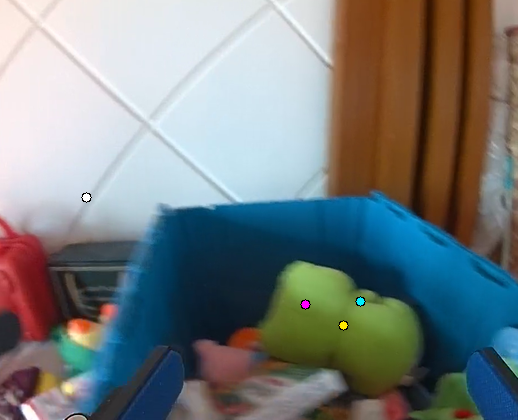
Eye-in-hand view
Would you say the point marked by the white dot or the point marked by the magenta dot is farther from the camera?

The point marked by the white dot

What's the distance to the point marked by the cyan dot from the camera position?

About 390 mm

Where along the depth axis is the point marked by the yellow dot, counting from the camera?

About 366 mm

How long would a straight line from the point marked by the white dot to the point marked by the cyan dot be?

About 668 mm

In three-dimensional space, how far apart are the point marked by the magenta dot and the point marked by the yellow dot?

About 52 mm

